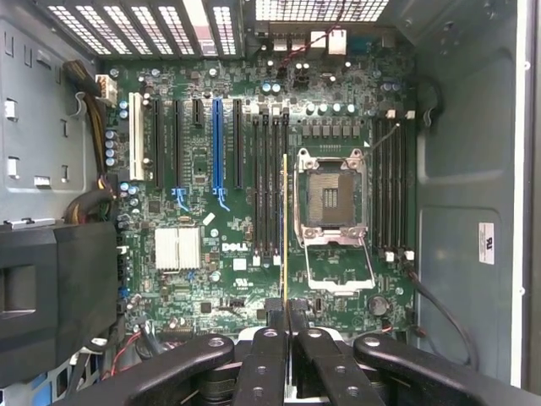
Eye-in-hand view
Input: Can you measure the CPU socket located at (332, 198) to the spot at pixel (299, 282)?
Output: Approximately 95 mm
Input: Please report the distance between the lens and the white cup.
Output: No white cup in this image
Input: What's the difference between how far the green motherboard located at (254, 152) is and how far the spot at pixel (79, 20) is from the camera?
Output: Approximately 80 mm
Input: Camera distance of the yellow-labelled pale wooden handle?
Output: Can't see any yellow-labelled pale wooden handle
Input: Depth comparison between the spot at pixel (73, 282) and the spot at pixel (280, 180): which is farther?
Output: The spot at pixel (280, 180)
